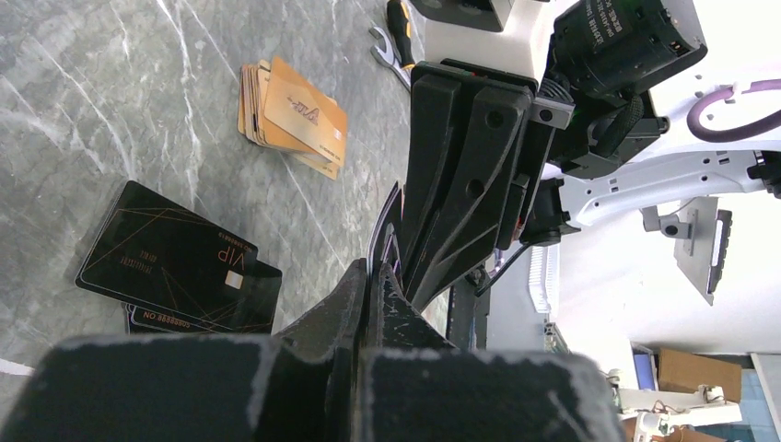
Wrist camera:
What is the true length of the black credit card seen at [169, 262], not its size in pixels?
Answer:
0.108 m
Do you know how wide the black credit card seen at [169, 262] is?
Answer:
0.056 m
